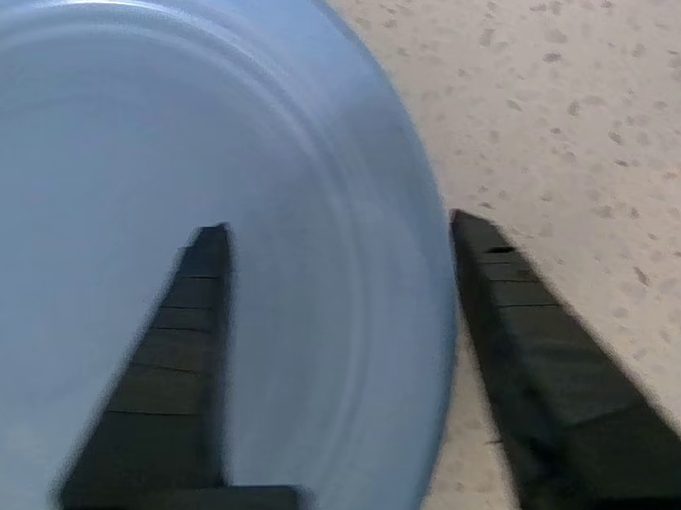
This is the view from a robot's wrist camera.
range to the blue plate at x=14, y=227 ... 15 centimeters
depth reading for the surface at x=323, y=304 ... 14 centimeters
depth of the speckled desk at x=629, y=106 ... 15 centimeters
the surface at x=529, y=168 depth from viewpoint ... 15 centimeters
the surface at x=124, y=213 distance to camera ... 15 centimeters
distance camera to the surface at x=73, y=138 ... 15 centimeters
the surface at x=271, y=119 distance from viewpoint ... 14 centimeters
